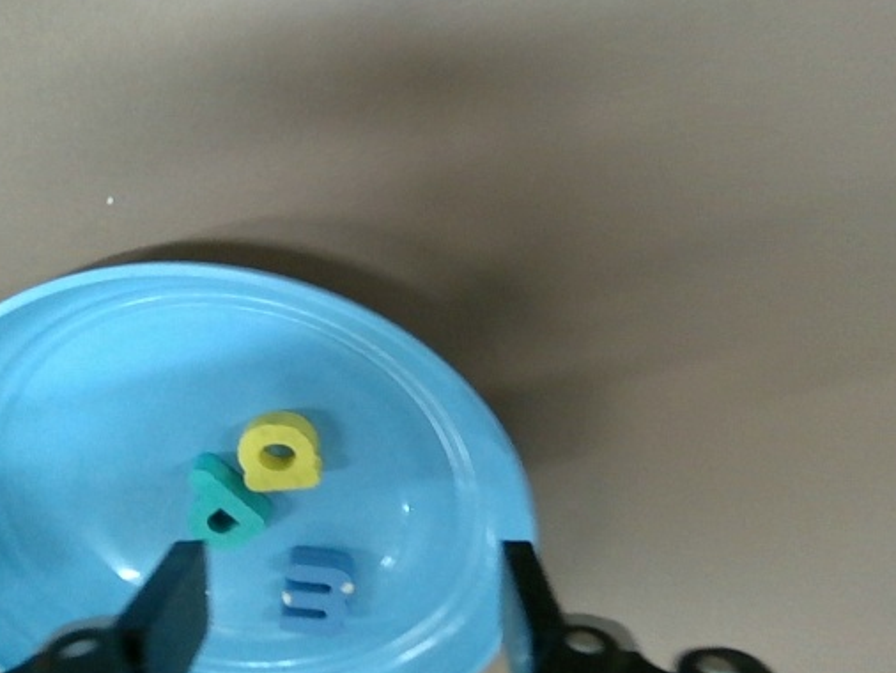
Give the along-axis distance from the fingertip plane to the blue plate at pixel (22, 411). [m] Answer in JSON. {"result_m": 0.050}
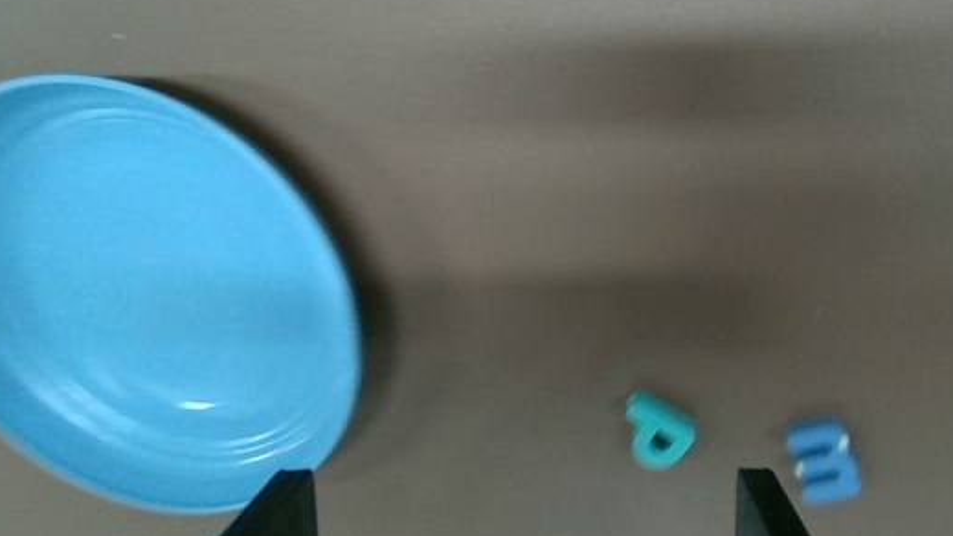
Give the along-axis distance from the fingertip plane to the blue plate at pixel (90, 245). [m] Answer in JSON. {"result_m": 0.143}
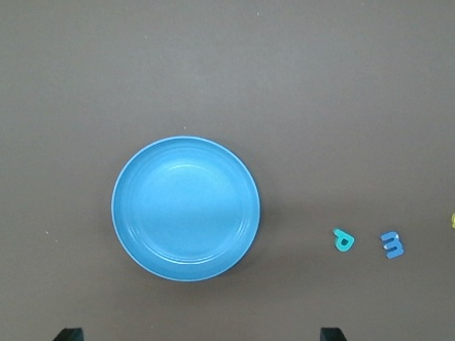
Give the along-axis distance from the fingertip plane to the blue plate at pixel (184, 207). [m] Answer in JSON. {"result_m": 0.388}
